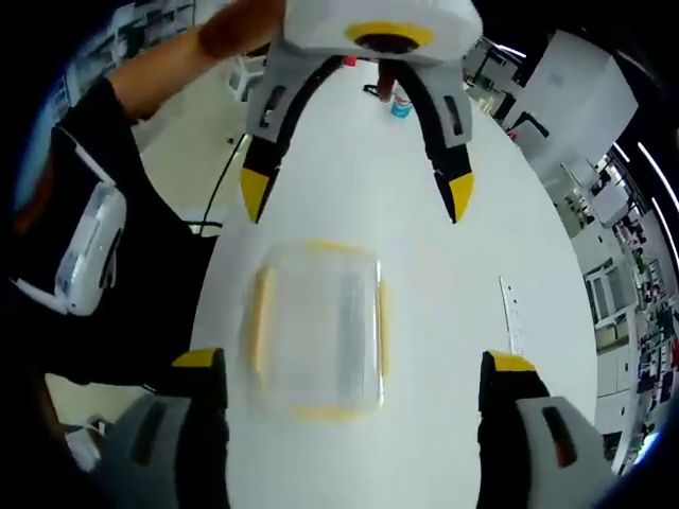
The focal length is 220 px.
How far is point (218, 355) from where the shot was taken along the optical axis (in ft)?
0.29

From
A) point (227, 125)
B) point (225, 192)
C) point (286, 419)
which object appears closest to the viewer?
point (286, 419)

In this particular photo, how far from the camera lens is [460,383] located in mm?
293

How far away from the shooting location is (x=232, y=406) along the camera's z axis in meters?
0.22

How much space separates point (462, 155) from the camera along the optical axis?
0.12 m

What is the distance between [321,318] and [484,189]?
0.58 metres

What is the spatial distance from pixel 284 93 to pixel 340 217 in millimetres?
307

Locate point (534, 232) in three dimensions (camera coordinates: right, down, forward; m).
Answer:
(0.584, -0.080, 0.534)

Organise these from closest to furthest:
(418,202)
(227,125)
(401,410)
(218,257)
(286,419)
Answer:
(286,419) → (401,410) → (218,257) → (418,202) → (227,125)

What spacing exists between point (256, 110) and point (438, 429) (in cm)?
42.7

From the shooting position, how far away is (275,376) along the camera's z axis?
0.26 metres

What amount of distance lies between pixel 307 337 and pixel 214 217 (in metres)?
0.48

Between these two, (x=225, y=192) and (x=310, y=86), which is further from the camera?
(x=225, y=192)

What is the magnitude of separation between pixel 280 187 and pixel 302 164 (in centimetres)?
8.3

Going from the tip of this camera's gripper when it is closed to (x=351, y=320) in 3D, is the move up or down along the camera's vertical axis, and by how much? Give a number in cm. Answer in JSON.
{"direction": "down", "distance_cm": 3.6}

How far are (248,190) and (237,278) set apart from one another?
22.2 cm

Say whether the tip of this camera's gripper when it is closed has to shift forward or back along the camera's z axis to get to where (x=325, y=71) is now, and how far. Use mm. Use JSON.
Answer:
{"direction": "back", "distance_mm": 33}

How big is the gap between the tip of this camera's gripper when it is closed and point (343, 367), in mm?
183

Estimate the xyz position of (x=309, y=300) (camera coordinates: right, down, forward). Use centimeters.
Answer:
(-6.1, 6.2, 31.8)

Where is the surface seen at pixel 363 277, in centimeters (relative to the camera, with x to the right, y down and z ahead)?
(1.9, 3.1, 35.3)

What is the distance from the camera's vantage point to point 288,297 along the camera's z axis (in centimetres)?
31.4

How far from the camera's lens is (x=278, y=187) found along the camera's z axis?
0.41 metres

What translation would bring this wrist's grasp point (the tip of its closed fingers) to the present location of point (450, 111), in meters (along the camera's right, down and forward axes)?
(0.048, -0.142, -0.025)

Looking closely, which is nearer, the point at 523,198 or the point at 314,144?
the point at 314,144

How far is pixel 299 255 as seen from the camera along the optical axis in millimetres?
349

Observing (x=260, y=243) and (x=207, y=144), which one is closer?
(x=260, y=243)

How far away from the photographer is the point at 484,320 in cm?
35.6
